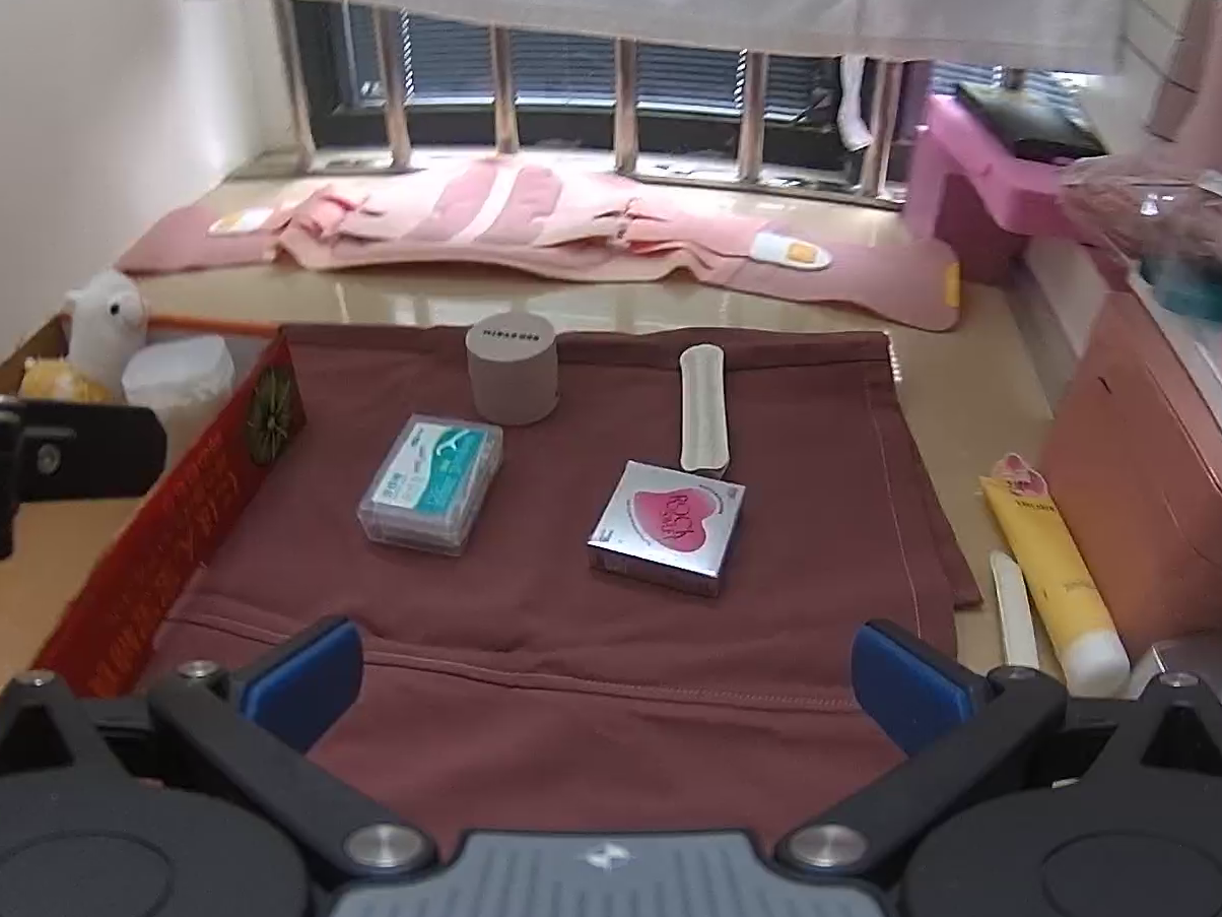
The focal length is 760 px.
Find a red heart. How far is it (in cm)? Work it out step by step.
Location: (669, 516)
Endpoints: (633, 496), (703, 525)
Size in the image = √((703 - 633)² + (525 - 496)²) = 76 px
Actual size ≈ 4.0 cm
Depth = focal length · actual size / size in the image = 760 · 4.0 / 76 = 40.0 cm
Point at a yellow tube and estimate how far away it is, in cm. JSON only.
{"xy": [1069, 602], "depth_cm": 32.3}
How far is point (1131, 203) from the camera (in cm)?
31.8
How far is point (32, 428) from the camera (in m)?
0.095
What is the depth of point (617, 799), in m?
0.284
